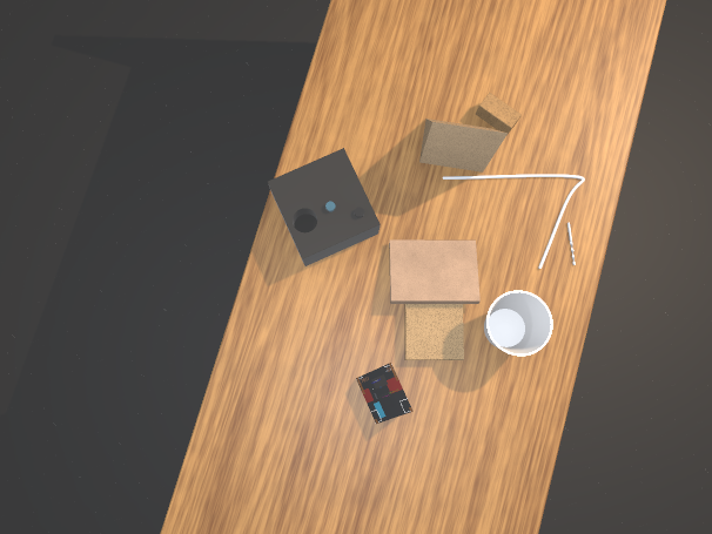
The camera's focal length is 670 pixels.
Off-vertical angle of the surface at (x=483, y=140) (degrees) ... 0 degrees
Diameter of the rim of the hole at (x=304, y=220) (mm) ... 37 millimeters
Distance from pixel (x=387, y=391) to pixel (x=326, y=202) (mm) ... 288 millimeters
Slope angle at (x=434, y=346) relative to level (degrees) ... 0 degrees
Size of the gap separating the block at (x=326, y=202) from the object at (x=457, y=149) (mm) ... 107 millimeters
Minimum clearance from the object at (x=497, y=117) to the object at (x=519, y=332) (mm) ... 263 millimeters
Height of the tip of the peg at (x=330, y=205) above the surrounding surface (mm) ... 7 millimeters
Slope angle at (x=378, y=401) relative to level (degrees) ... 55 degrees
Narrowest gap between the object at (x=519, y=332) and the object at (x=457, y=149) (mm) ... 201 millimeters
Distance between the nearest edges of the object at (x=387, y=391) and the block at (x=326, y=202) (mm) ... 187 millimeters
